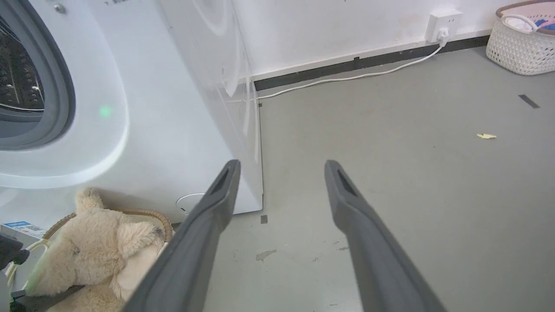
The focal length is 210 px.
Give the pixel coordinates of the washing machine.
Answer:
(130, 130)

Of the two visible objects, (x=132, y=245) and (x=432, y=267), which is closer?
(x=132, y=245)

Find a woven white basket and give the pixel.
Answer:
(520,43)

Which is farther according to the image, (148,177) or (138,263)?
(148,177)

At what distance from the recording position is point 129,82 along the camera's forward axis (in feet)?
0.76

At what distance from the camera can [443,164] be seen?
0.51 metres

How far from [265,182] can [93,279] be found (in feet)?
1.26

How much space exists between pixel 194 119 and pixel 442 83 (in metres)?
0.80

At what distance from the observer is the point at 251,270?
44.2 centimetres

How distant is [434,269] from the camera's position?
0.38 metres

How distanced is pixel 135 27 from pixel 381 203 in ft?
1.72

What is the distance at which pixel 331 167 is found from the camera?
0.10 metres

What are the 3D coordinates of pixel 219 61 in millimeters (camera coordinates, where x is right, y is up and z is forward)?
(-92, 153, 347)

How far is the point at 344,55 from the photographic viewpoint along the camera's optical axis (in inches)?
30.01

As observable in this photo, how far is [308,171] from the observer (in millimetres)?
574

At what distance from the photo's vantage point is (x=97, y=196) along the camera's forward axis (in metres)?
0.37

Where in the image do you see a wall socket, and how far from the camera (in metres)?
(442, 24), 0.683 metres

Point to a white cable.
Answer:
(347, 78)

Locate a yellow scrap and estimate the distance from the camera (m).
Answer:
(486, 135), 0.534 m

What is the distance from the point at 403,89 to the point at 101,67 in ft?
2.60

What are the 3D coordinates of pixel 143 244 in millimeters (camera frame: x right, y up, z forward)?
(-197, -134, 312)

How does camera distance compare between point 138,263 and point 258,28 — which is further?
point 258,28
